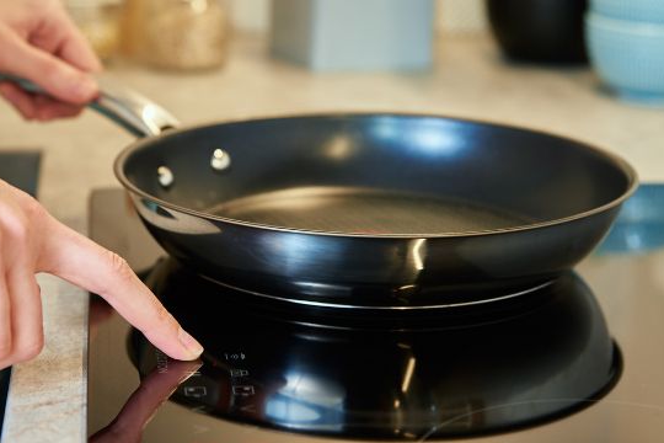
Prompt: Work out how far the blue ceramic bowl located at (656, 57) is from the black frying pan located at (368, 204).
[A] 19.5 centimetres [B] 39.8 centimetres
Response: B

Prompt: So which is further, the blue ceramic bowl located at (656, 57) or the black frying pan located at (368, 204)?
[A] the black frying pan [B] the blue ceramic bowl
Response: B

